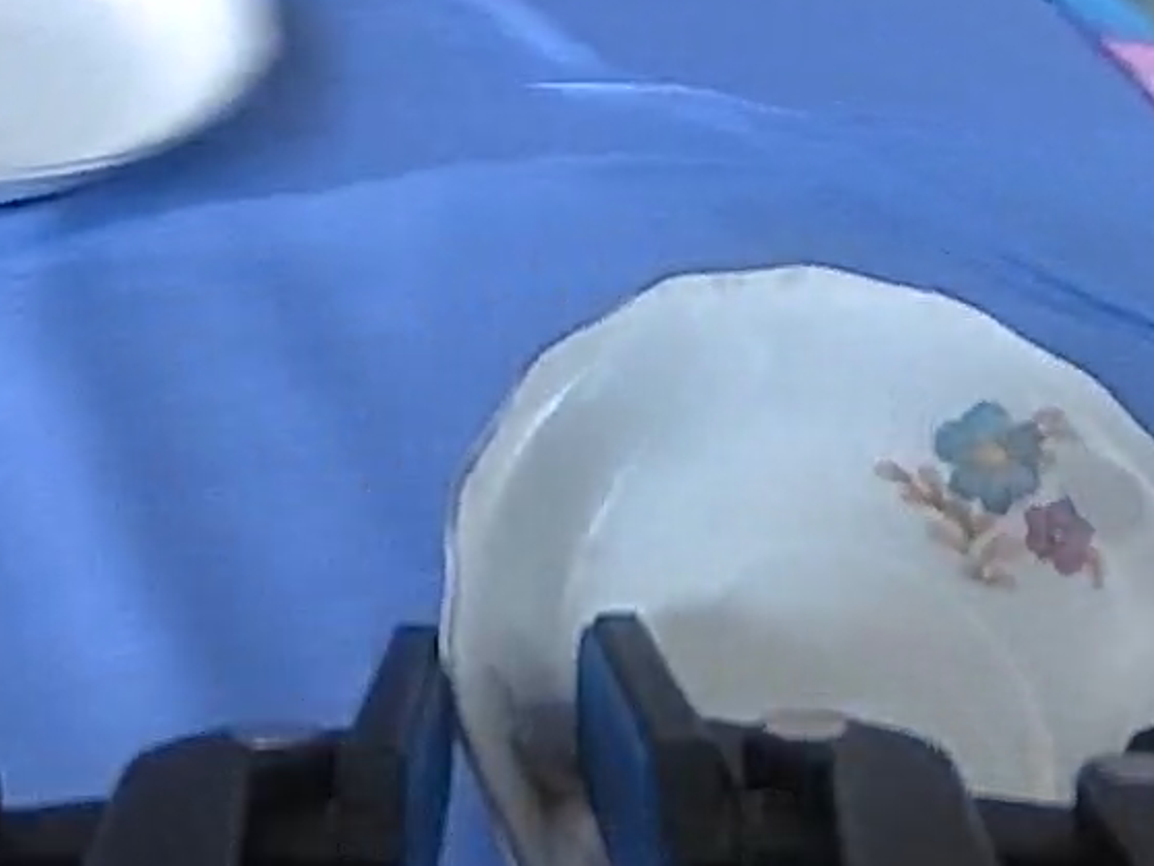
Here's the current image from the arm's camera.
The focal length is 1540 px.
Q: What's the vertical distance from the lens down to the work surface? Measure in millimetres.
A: The lens's height over the work surface is 172mm.
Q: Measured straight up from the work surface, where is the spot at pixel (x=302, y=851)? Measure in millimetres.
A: The spot at pixel (x=302, y=851) is 83mm above the work surface.
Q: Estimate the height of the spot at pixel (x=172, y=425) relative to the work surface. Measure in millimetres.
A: Relative to the work surface, the height of the spot at pixel (x=172, y=425) is 0mm.
